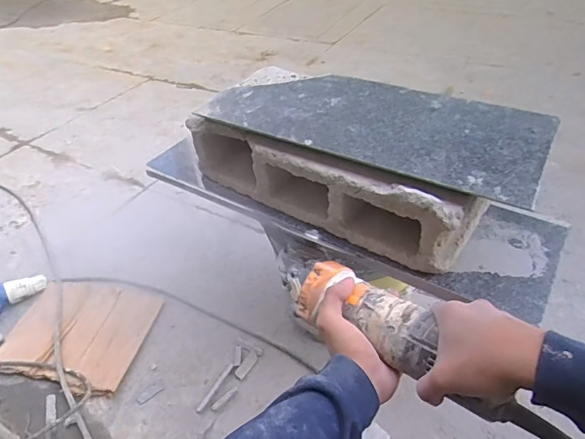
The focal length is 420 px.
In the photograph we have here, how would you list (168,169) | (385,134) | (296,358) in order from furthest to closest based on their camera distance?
1. (296,358)
2. (168,169)
3. (385,134)

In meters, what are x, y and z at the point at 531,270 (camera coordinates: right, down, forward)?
(0.270, 0.058, 0.474)

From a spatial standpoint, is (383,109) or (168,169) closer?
(383,109)

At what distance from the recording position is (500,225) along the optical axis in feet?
1.738

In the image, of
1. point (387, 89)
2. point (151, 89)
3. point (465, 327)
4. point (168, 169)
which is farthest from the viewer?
point (151, 89)

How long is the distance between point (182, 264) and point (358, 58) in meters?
1.280

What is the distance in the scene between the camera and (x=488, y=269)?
483 millimetres

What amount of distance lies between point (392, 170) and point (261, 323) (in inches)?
19.97

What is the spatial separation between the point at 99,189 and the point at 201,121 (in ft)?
2.603

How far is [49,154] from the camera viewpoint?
1.421 metres

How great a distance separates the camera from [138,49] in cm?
214.2

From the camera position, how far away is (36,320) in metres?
0.875

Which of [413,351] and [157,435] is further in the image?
[157,435]

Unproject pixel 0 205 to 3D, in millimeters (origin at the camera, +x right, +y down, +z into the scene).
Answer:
(-848, -42, 1220)

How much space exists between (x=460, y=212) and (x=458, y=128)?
0.422 feet

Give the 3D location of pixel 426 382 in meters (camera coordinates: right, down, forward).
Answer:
(0.108, 0.132, 0.340)

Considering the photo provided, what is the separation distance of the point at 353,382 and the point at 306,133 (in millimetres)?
286

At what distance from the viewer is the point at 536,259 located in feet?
1.595

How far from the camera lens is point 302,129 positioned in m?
0.512

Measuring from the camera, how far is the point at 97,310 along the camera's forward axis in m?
0.874

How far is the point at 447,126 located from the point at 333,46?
1676 millimetres

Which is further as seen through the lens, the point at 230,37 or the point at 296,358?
the point at 230,37

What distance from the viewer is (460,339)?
32.7cm
